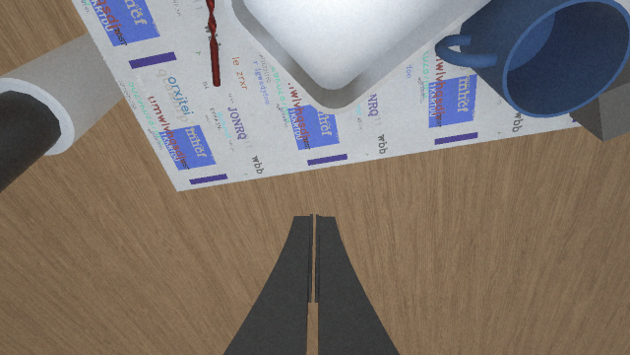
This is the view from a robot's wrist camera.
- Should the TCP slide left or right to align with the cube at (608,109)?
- right
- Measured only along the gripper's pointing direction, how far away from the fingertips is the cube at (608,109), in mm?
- 199 mm
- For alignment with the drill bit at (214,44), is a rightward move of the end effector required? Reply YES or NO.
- NO
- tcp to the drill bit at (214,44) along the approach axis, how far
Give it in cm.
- 24.4 cm
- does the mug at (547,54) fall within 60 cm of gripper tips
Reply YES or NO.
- YES
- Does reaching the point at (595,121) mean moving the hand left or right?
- right
